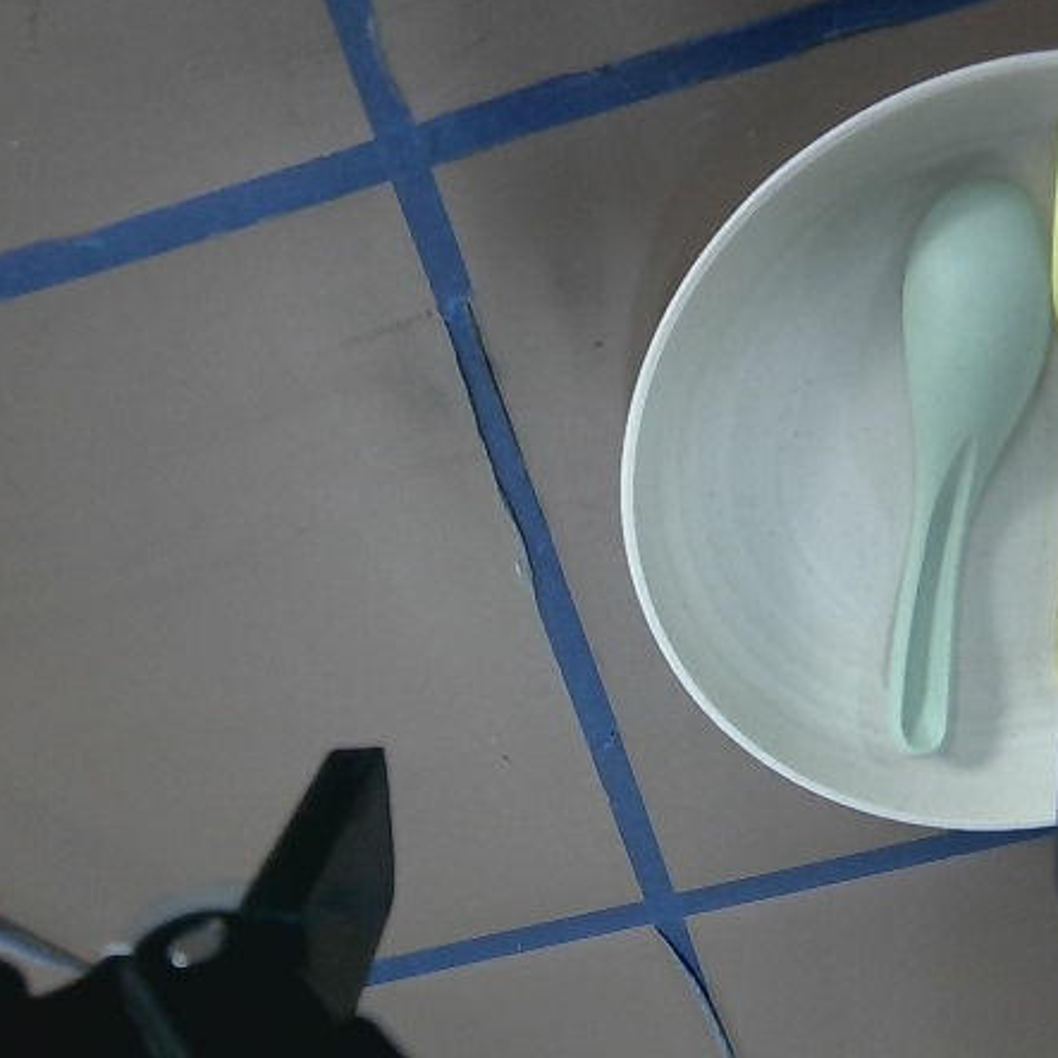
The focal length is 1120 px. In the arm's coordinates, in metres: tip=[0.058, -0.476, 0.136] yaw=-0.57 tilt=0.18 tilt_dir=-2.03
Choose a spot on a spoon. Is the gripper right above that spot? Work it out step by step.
Spoon: at (977, 268)
Spot straight below the gripper: (690, 444)
Error right in the image ≈ 0.065 m
Error up in the image ≈ 0.043 m
Image right, in the arm's axes = (cos(yaw), sin(yaw)) = (cos(-0.57), sin(-0.57)) = (0.842, -0.540)
Image up, in the arm's axes = (-sin(yaw), cos(yaw)) = (0.540, 0.842)
Move = error right × image right + error up × image up = 0.065 × (0.842, -0.540) + 0.043 × (0.540, 0.842) = (0.078, 0.001) m
New position = tip + move = (0.058, -0.476) + (0.078, 0.001) = (0.136, -0.475) m
Length of the move = √(0.078² + 0.001²) = 0.078 m
Lined up (within 0.02 m)? 0.078 ≥ 0.02, so no
